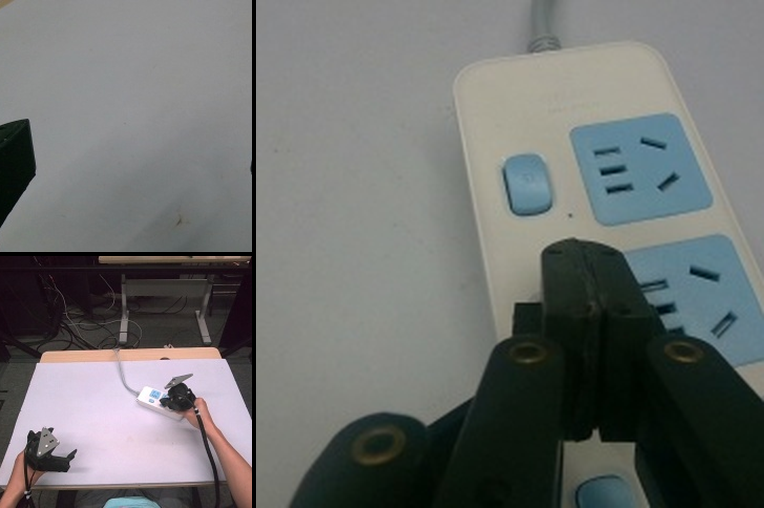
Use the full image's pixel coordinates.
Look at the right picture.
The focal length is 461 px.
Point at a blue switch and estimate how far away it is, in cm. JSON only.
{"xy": [527, 182], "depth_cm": 12.7}
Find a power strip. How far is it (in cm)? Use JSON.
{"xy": [512, 117], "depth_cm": 13.9}
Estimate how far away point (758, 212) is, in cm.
16.1
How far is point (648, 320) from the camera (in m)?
0.074
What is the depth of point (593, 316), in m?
0.076
